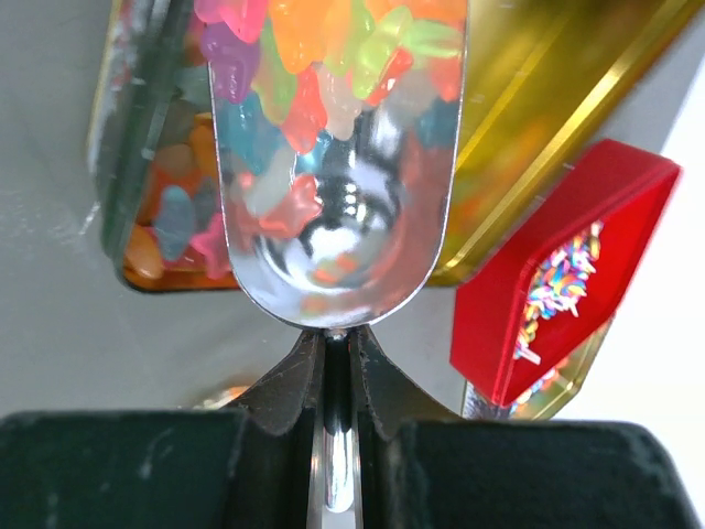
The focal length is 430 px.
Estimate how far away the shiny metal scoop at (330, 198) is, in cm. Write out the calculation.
Actual size ~ 6.0 cm
Opposite edges: (221, 199), (448, 198)
Size in pixels = sqrt((448 - 221)**2 + (199 - 198)**2) = 227 px
Depth = focal length * actual size / size in pixels = 430 * 6.0 / 227 = 11.4 cm
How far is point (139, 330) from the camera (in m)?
0.192
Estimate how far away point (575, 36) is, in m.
0.186
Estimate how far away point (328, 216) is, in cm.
11.0
